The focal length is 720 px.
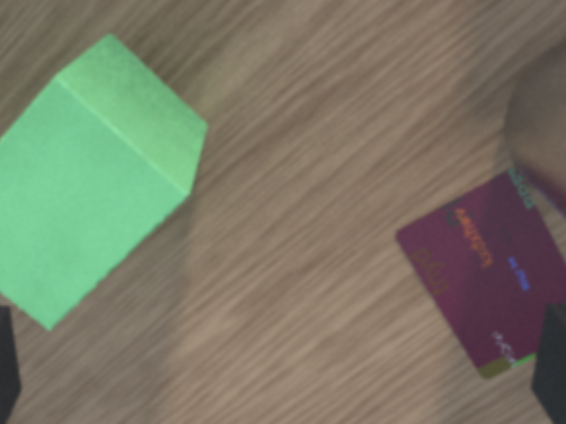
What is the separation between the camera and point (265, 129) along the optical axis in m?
0.281

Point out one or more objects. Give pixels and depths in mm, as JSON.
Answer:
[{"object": "block", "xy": [74, 183], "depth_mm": 205}, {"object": "card", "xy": [491, 271], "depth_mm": 306}]

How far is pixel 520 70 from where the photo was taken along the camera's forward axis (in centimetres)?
27.5

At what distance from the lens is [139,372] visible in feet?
1.057

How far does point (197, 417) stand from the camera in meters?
0.332

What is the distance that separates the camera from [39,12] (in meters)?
0.261

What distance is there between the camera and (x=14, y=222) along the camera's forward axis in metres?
0.210

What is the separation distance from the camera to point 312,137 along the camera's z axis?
0.927 ft
